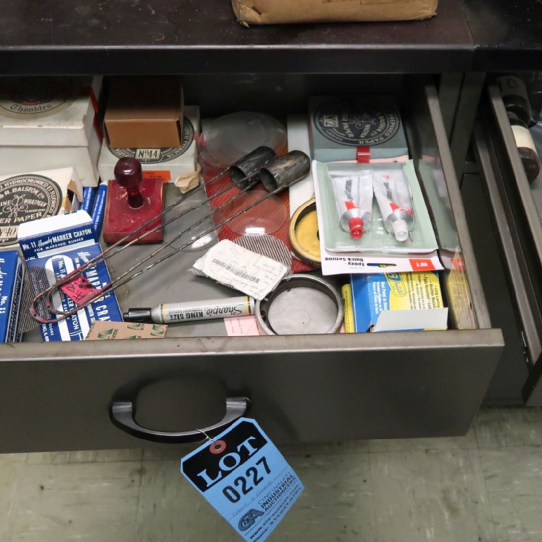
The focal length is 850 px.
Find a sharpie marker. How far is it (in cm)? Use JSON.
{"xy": [192, 311], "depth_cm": 85.8}
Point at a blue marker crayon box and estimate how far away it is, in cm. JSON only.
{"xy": [60, 261], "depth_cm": 87.4}
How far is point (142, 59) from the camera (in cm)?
83.6
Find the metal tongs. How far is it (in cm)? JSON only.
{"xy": [241, 180], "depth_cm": 95.1}
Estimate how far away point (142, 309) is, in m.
0.862
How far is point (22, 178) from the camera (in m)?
0.931
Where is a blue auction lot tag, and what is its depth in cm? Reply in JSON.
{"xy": [244, 479], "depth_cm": 78.8}
